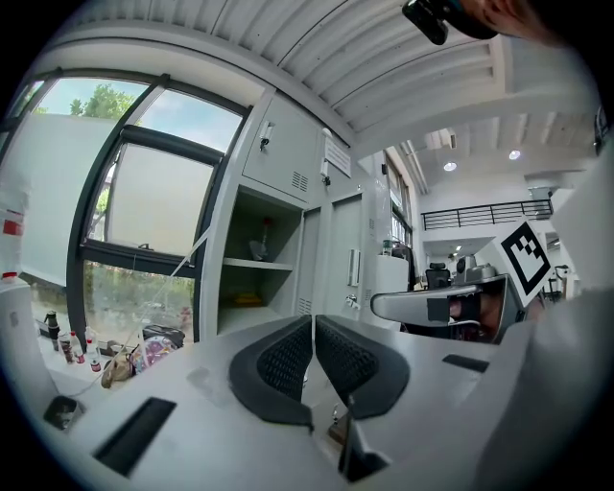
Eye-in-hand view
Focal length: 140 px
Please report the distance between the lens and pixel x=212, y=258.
I'd say 317 millimetres.

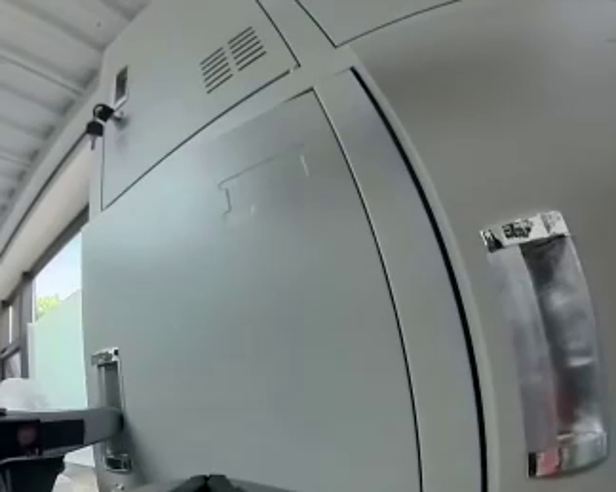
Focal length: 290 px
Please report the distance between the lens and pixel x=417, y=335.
I'd say 139 millimetres.

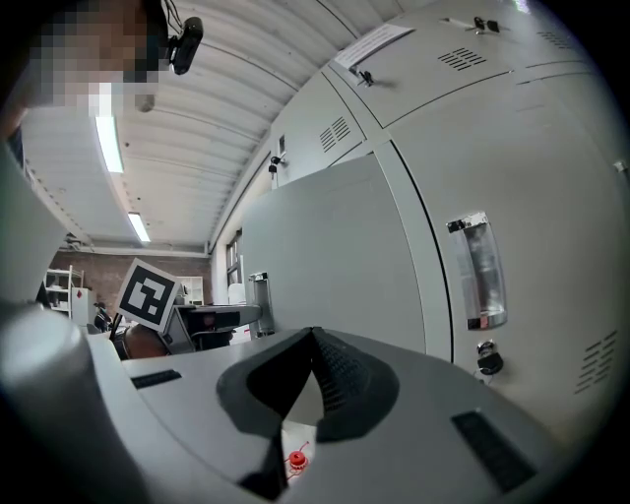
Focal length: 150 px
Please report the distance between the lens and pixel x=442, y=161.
I'd say 125 millimetres.

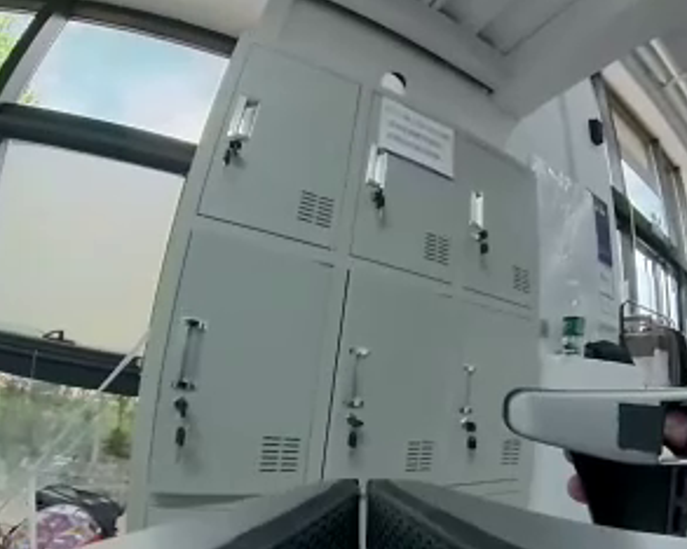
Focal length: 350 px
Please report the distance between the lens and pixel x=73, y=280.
I'd say 1173 millimetres.

